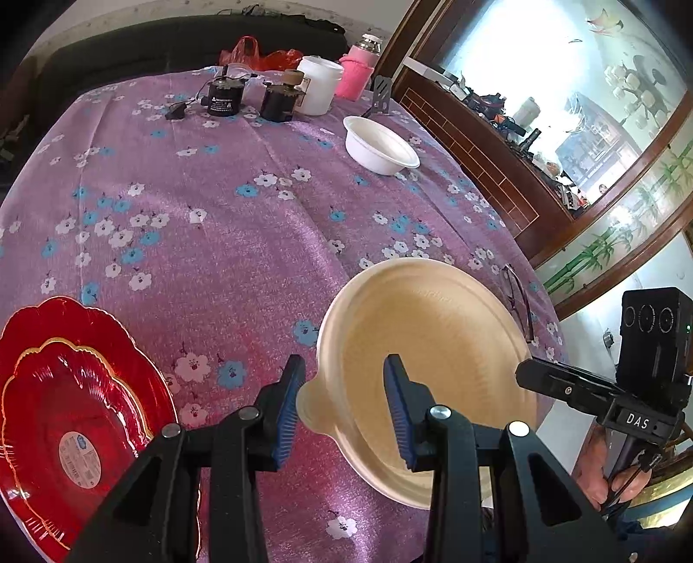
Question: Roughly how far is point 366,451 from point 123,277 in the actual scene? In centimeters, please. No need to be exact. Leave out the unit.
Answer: 23

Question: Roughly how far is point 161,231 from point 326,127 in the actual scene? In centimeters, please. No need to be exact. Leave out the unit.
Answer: 34

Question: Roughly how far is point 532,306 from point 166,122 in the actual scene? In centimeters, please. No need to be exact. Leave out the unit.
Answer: 68

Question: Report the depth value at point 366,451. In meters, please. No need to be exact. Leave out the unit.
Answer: 0.10

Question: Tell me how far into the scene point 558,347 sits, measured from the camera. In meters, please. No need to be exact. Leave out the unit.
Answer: 0.37

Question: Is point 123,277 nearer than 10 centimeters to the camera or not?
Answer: no

